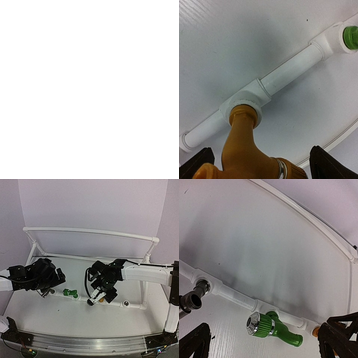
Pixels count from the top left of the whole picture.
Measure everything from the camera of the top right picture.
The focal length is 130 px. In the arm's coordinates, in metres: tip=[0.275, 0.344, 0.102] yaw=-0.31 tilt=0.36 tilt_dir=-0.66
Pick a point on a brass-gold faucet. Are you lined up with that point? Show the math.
Brass-gold faucet: pixel (243, 145)
Spot straight below the gripper: (250, 120)
Gap right in the picture ≈ -0.014 m
Gap up in the picture ≈ 0.015 m, ignoring height (the point only appears below the landing spot because of the viewpoint)
Picture right, in the arm's axes = (cos(yaw), sin(yaw)) = (cos(-0.31), sin(-0.31)) = (0.952, -0.305)
Picture up, in the arm's axes = (-sin(yaw), cos(yaw)) = (0.305, 0.952)
Move = gap right × picture right + gap up × picture up = -0.014 × (0.952, -0.305) + 0.015 × (0.305, 0.952) = (-0.009, 0.019) m
Target = tip + move = (0.275, 0.344) + (-0.009, 0.019) = (0.266, 0.363) m
Distance to move = √((-0.009)² + 0.019²) = 0.021 m
Lined up (within 0.02 m)? 0.021 ≥ 0.02, so no
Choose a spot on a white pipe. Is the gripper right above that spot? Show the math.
White pipe: pixel (290, 69)
Spot straight below the gripper: (250, 120)
Gap right in the picture ≈ 0.063 m
Gap up in the picture ≈ 0.031 m
Picture right, in the arm's axes = (cos(yaw), sin(yaw)) = (cos(-0.31), sin(-0.31)) = (0.952, -0.305)
Picture up, in the arm's axes = (-sin(yaw), cos(yaw)) = (0.305, 0.952)
Move = gap right × picture right + gap up × picture up = 0.063 × (0.952, -0.305) + 0.031 × (0.305, 0.952) = (0.069, 0.010) m
Target = tip + move = (0.275, 0.344) + (0.069, 0.010) = (0.344, 0.354) m
Distance to move = √(0.069² + 0.010²) = 0.070 m
Lined up (within 0.02 m)? 0.070 ≥ 0.02, so no
